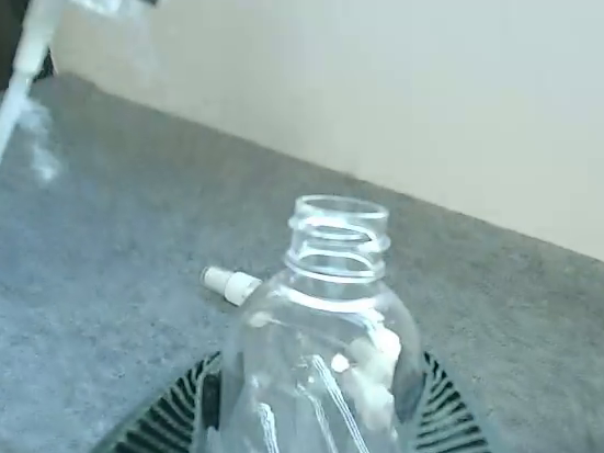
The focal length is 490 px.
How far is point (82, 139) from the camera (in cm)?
53.2
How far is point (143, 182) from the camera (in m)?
0.47
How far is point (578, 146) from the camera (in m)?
0.38
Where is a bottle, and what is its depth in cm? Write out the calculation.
Pixel: (322, 355)
Opposite edges: (221, 358), (424, 368)
Size in the image = √((424 − 221)² + (368 − 358)²) = 203 px
Actual size ≈ 4.5 cm
Depth = focal length × actual size ÷ size in the image = 490 × 4.5 ÷ 203 = 10.9 cm
